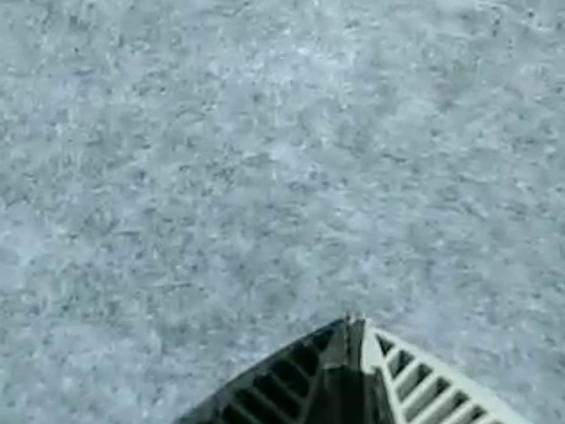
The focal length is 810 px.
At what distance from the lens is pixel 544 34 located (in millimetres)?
156

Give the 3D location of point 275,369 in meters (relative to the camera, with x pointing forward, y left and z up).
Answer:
(0.112, 0.001, -0.022)

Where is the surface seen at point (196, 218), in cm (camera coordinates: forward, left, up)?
(15.6, 1.6, -0.1)

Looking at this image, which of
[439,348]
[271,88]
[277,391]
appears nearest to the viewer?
[277,391]

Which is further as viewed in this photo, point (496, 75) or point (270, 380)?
point (496, 75)

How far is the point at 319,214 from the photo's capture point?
0.498ft

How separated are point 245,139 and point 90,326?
4.5 centimetres

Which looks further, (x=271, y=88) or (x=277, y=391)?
(x=271, y=88)

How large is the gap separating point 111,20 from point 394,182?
0.070 meters

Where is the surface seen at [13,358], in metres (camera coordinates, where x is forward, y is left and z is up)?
(0.153, 0.048, -0.027)

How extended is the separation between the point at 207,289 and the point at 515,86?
70mm

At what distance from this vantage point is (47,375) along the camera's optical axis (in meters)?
0.151

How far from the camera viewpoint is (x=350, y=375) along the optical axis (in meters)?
0.116

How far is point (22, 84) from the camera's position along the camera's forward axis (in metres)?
0.173

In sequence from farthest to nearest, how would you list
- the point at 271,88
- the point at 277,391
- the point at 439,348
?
the point at 271,88, the point at 439,348, the point at 277,391

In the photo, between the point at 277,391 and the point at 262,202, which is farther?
the point at 262,202

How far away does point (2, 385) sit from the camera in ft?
0.498

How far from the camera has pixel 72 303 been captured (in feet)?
0.508

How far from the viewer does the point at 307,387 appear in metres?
0.109

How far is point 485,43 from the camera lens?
0.157 meters

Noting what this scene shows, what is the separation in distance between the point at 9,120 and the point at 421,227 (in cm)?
8.6

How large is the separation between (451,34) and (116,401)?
94 mm
